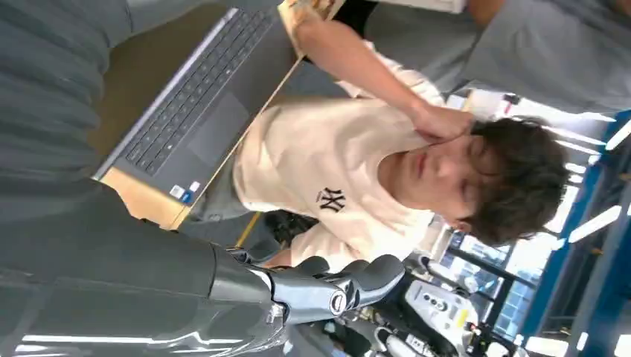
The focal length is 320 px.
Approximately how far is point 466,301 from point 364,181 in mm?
1458

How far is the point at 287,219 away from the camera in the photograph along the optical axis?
240.6 cm

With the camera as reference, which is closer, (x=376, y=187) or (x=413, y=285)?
(x=376, y=187)

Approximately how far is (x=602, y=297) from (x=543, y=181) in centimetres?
358.8

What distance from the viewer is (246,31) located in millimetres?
533

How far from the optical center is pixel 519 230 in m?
0.470

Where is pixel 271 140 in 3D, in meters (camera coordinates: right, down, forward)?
(-0.118, -0.106, 0.852)

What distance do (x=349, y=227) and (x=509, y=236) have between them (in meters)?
0.333

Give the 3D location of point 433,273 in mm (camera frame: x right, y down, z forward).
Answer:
(722, 569, 1974)

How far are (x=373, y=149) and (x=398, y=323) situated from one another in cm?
143.1

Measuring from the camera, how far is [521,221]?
463 millimetres

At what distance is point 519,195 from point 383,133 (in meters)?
0.326

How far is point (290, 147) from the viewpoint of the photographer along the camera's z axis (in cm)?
82.6

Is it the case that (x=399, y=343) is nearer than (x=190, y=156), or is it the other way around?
(x=190, y=156)

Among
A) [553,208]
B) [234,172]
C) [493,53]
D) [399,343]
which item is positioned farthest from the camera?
[399,343]

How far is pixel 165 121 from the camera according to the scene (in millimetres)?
473

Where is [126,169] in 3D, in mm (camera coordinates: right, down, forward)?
(-265, -16, 449)

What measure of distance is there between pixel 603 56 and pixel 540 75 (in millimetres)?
87

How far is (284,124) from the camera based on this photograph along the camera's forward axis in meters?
0.833

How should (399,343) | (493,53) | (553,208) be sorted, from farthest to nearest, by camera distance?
(399,343) → (493,53) → (553,208)

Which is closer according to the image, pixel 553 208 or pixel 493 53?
pixel 553 208

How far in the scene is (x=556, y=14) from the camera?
0.550m

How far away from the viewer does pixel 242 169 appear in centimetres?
91.8
